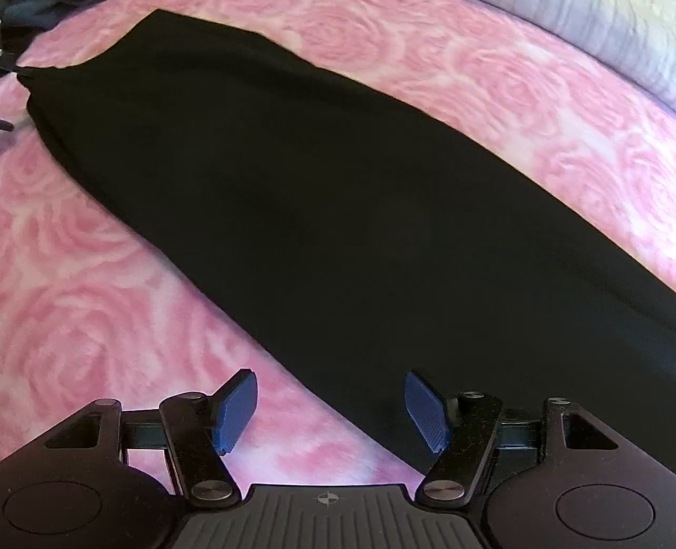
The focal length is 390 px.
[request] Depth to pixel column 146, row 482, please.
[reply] 54 millimeters
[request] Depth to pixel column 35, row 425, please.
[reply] 166 millimeters
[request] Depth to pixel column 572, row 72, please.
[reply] 352 millimeters
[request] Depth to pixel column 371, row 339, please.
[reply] 205 millimeters
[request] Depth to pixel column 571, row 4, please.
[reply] 348 millimeters
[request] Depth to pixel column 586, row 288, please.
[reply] 225 millimeters
